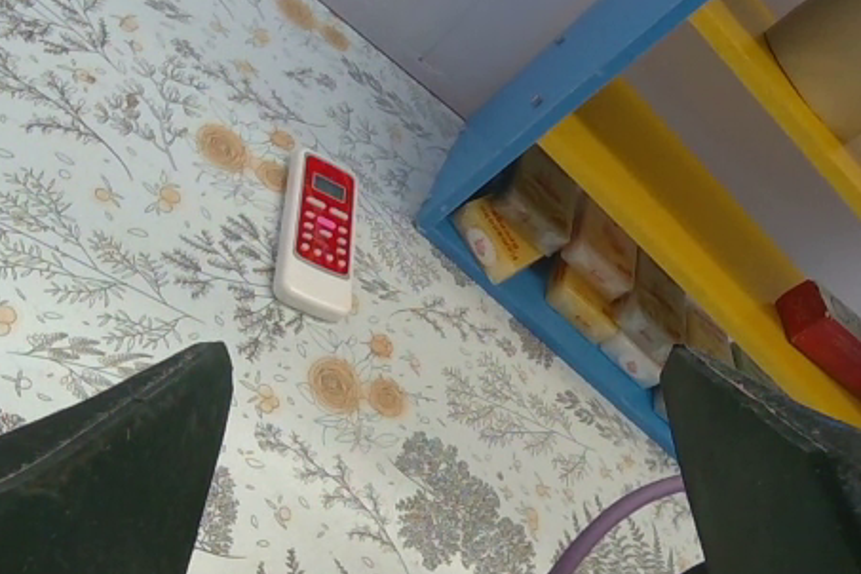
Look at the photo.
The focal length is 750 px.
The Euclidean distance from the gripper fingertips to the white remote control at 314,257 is 360 mm.
